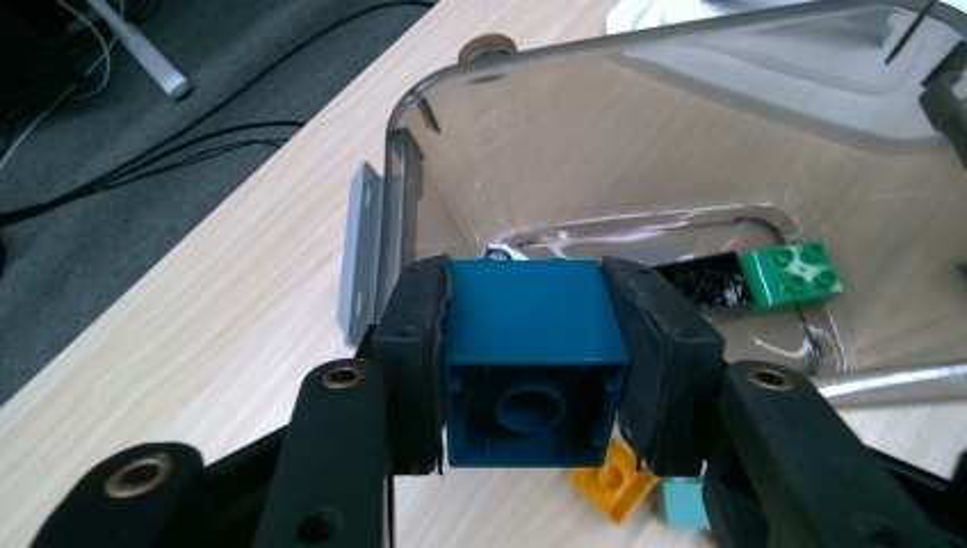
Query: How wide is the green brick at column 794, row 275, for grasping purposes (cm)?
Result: roughly 4.4 cm
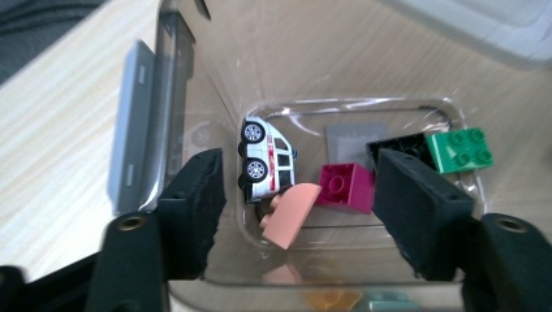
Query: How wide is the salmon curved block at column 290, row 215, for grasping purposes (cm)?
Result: roughly 2.7 cm
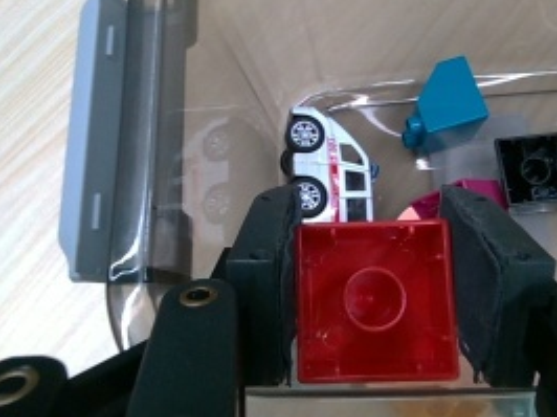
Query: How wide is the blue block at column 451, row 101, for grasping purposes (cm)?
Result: roughly 3.4 cm
